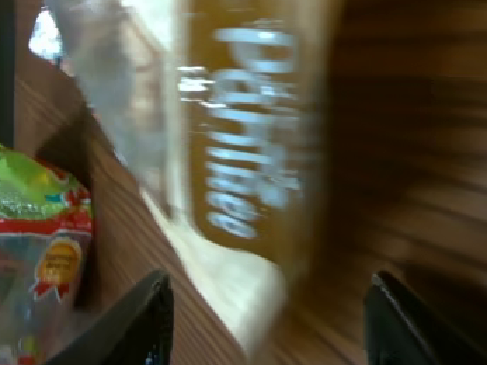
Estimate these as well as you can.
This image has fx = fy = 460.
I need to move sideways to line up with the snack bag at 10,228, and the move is 13.9 centimeters to the left.
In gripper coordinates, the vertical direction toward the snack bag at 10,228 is down.
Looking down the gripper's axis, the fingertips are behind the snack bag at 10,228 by 12.7 centimeters.
